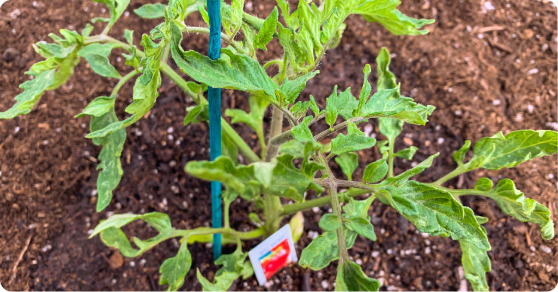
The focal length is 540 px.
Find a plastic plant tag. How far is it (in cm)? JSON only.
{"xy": [273, 254], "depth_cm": 37.6}
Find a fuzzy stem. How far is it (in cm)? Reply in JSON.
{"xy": [334, 207], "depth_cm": 28.1}
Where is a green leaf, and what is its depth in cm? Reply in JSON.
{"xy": [435, 212], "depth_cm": 27.2}
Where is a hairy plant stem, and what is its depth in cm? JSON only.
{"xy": [269, 198], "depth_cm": 36.8}
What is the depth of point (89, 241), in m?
0.409
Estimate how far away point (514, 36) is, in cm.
49.0
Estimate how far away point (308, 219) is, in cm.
43.1
